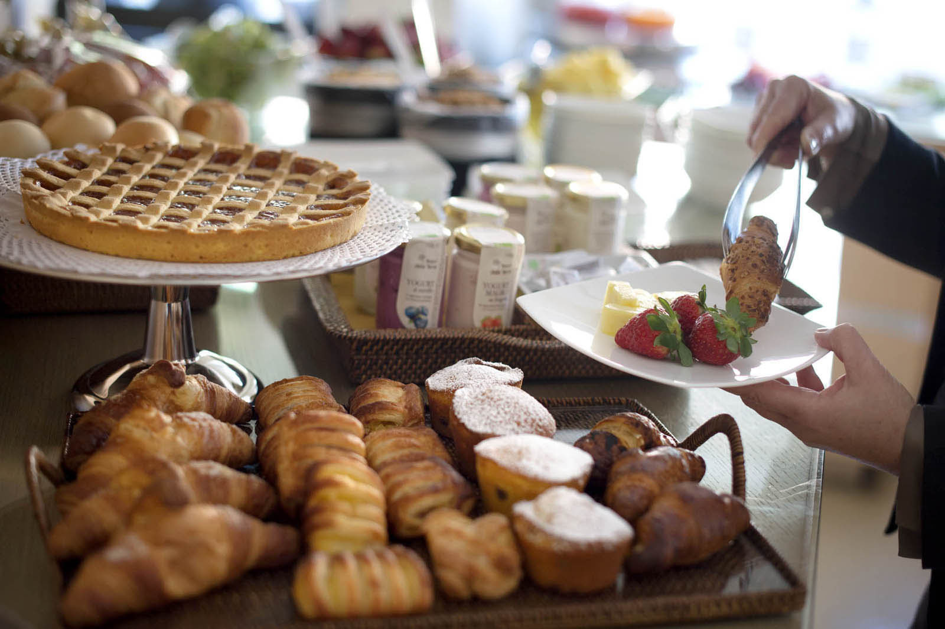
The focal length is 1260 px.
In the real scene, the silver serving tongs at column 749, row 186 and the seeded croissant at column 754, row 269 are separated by 0.14 meters, point to point.
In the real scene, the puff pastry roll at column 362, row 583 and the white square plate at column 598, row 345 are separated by 0.29 meters, point to point.
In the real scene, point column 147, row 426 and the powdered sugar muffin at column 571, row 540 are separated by 0.25 meters, point to point.
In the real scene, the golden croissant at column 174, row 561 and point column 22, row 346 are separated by 0.39 meters, point to point.
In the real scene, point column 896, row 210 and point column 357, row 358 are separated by 0.56 meters, point to point.
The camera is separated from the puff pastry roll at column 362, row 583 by 0.65 meters.
